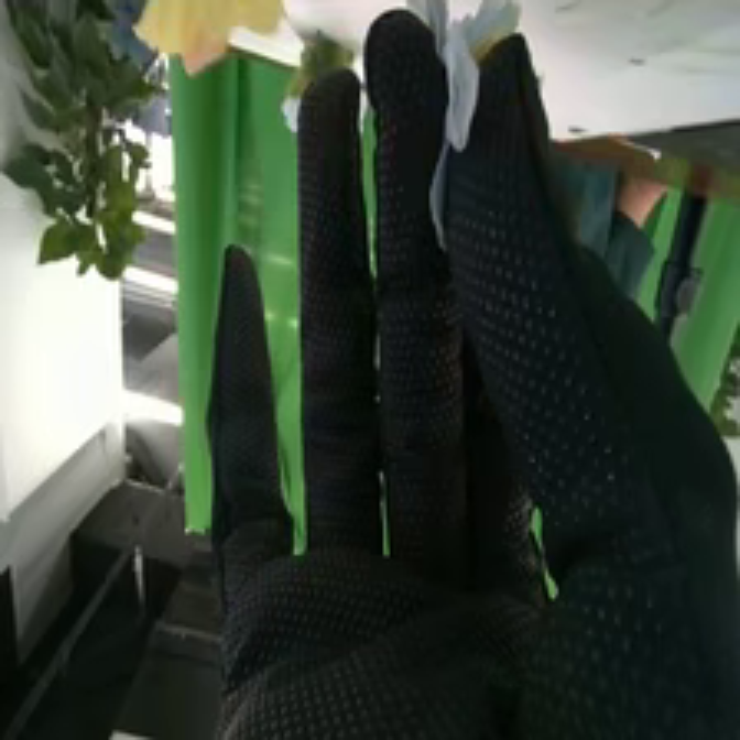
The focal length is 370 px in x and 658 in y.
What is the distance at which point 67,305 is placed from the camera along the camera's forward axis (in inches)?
101.77

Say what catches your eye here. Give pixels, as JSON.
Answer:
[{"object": "yellow flower", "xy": [206, 21]}]

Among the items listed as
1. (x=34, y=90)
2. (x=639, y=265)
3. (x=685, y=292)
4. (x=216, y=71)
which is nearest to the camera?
(x=685, y=292)

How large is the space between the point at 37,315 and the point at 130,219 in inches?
26.21

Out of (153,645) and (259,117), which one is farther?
(153,645)

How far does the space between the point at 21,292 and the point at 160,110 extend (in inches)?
40.61

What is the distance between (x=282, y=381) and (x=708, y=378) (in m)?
1.47

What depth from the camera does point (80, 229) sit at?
2.21 meters

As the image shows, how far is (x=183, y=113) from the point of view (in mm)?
1203

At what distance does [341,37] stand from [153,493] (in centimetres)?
352.3

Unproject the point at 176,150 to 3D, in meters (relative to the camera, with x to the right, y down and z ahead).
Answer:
(-0.652, -0.406, 1.229)

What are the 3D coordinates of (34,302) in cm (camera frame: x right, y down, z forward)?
(-212.2, -23.1, 231.6)

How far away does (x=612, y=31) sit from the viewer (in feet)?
0.36

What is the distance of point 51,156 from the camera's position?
2174mm

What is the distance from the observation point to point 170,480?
3336 millimetres

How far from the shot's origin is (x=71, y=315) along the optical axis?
2.61 meters

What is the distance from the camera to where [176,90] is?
1.19 m

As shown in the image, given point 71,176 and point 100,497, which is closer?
point 71,176
